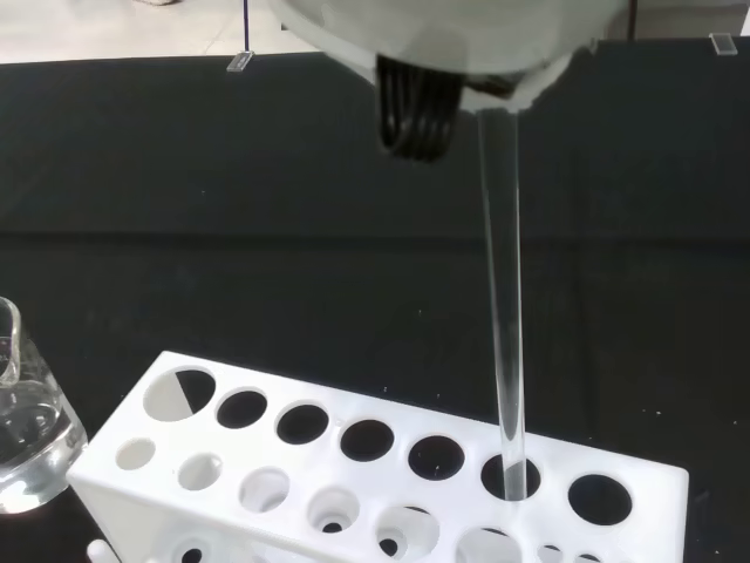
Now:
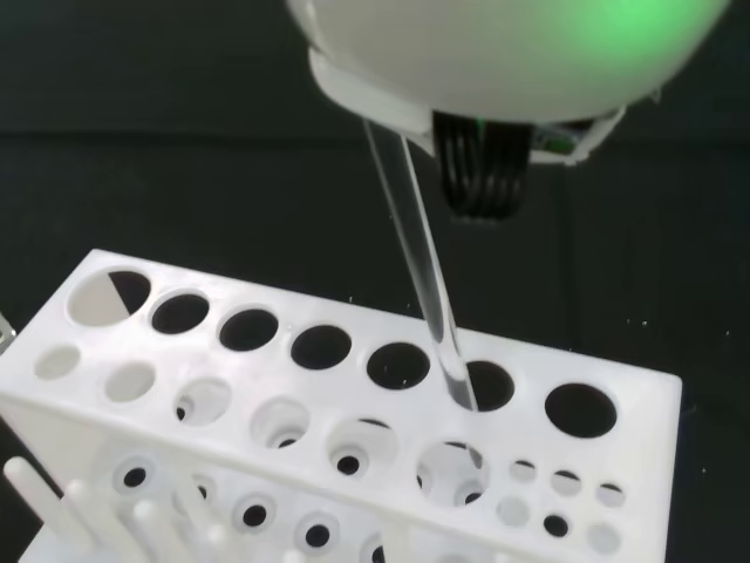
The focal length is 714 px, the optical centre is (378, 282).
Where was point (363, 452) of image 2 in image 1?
[402, 535]
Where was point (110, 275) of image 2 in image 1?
[177, 374]
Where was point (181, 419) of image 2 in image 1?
[243, 505]
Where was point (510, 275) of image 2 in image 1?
[532, 368]
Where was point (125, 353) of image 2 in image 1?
[195, 445]
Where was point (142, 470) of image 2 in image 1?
[198, 551]
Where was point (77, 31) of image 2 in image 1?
[133, 142]
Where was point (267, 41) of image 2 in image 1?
[305, 151]
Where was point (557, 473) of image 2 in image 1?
[580, 556]
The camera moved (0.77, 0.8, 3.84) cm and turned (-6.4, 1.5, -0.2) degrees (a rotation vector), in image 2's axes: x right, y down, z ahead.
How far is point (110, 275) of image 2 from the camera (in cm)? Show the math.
Same point in image 1: (177, 374)
Lens distortion: small
With the camera's turn undone = (177, 374) rotated by (6.4, -1.5, 0.2) degrees = (158, 293)
Disparity in x = 158 - 110 = 48 px
Pixels from centre = 158 - 378 = -220 px
Depth = (focal length × move right - pixels from centre × move ahead) / disparity = (714 × 0.77 - (-220) × 3.84) / 48 = (549.78 - (-844.8)) / 48 = 1394.58 / 48 = 29.1 cm
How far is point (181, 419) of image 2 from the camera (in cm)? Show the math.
Same point in image 1: (243, 505)
Lens distortion: small
With the camera's turn undone = (243, 505) rotated by (6.4, -1.5, 0.2) degrees = (227, 421)
Disparity in x = 227 - 181 = 46 px
Pixels from centre = 227 - 378 = -151 px
Depth = (focal length × move right - pixels from centre × move ahead) / disparity = (714 × 0.77 - (-151) × 3.84) / 46 = (549.78 - (-579.84)) / 46 = 1129.62 / 46 = 24.6 cm
